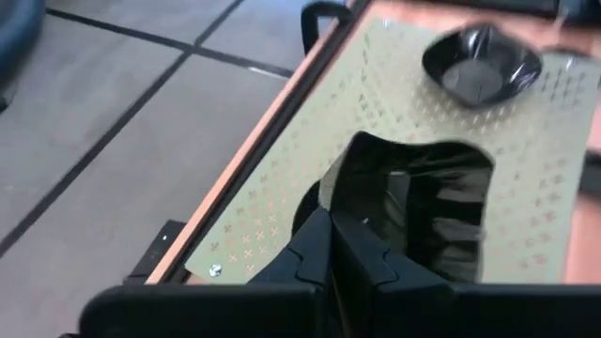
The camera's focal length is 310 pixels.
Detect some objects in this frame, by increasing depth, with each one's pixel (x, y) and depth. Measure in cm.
- perforated beige board: [536, 141], 23.2 cm
- black plastic bowl: [479, 66], 25.8 cm

